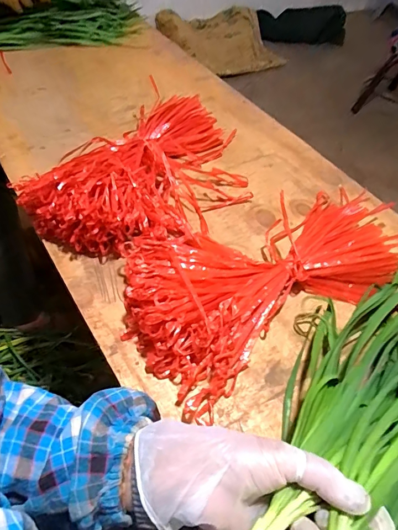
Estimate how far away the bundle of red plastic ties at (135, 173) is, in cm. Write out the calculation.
Edges: (31, 222), (235, 133)
True span ~ 31.2 cm
Span in the image = sqrt((235 - 31)**2 + (222 - 133)**2) = 223 px
Focal length ~ 380 px
Distance from the camera = focal length * true span / span in the image = 380 * 31.2 / 223 = 53.2 cm
